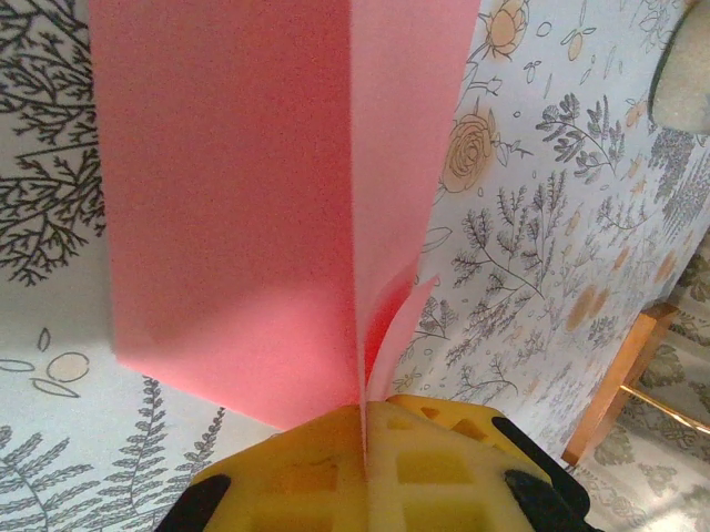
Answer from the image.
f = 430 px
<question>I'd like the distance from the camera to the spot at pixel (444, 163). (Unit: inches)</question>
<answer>Roughly 5.5 in</answer>
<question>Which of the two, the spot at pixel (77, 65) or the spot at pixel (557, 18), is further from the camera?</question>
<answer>The spot at pixel (557, 18)</answer>
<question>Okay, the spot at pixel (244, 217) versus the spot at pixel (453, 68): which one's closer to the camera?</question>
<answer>The spot at pixel (244, 217)</answer>
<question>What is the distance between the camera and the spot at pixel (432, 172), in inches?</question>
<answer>Roughly 5.2 in</answer>
